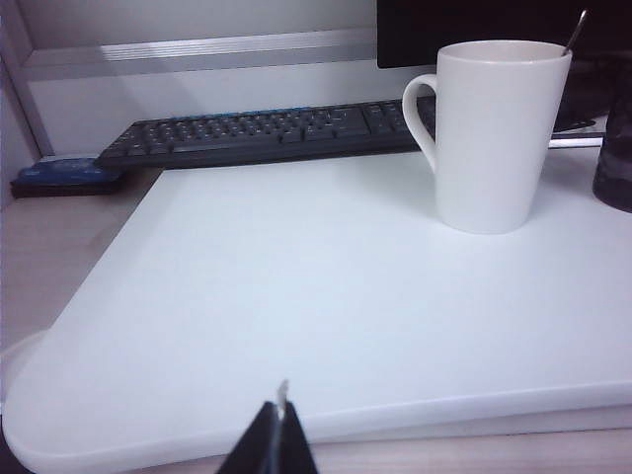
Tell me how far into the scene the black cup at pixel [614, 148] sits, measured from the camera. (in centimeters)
34.6cm.
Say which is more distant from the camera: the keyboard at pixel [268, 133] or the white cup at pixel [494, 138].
The keyboard.
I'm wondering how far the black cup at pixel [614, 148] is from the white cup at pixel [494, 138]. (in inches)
4.8in.
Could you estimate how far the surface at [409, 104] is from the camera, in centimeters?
36.9cm.
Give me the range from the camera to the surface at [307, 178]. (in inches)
17.5in.
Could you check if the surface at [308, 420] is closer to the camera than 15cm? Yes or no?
No.
